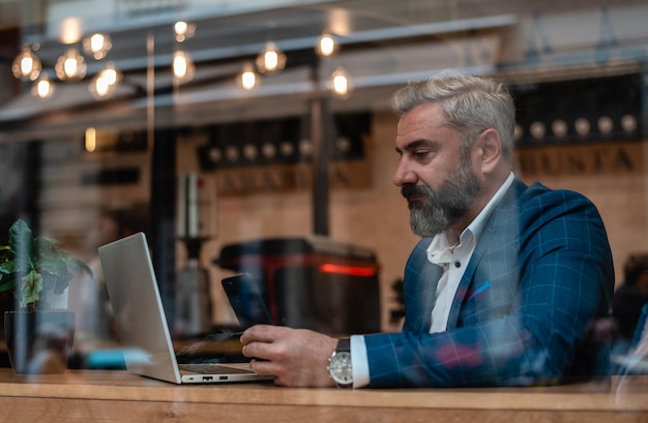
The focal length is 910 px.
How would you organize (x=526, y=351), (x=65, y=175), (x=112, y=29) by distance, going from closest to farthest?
(x=526, y=351) → (x=112, y=29) → (x=65, y=175)

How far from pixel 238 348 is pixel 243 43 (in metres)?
4.12

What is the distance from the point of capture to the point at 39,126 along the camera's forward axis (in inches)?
205

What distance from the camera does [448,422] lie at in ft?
3.51

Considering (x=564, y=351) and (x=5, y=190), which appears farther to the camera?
(x=5, y=190)

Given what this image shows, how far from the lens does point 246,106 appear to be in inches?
266

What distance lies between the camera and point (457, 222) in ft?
4.81

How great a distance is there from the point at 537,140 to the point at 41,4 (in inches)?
116

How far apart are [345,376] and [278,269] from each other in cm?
348

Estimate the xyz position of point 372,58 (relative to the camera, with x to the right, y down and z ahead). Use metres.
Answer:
(0.30, -0.96, 5.68)

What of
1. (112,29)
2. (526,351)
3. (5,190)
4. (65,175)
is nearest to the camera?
(526,351)

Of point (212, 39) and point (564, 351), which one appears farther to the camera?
point (212, 39)

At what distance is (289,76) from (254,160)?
2.93 ft

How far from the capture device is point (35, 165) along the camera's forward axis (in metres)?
4.45

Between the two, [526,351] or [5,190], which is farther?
[5,190]

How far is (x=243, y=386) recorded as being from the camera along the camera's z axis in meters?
1.21

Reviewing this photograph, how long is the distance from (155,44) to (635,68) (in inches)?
104

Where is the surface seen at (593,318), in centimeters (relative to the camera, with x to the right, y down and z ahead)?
(38, 15, 127)

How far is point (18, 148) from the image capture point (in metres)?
3.86

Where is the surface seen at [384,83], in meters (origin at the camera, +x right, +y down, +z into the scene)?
(0.39, -0.83, 5.86)

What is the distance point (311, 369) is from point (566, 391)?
12.8 inches

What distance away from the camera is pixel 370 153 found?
636 centimetres

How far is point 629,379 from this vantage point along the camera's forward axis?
1.15 meters
